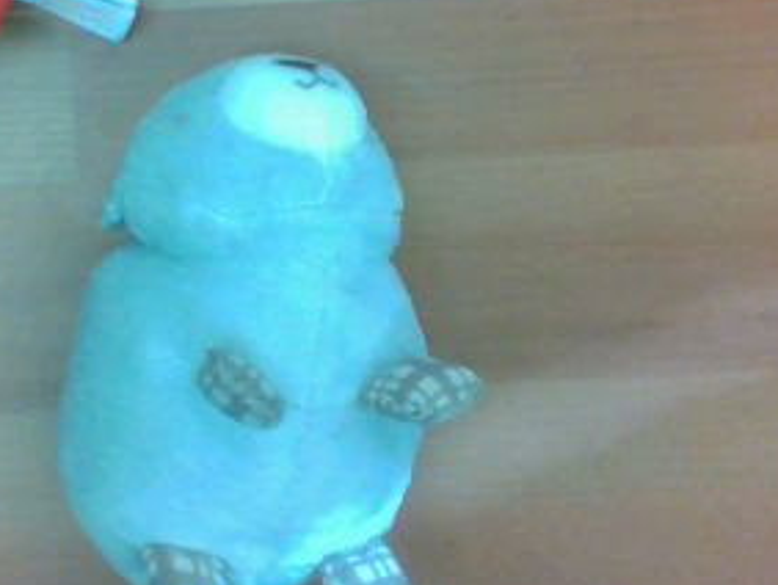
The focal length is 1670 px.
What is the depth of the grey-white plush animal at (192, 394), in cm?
40.0
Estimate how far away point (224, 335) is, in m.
0.381
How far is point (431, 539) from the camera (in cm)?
43.0
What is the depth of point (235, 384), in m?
0.374
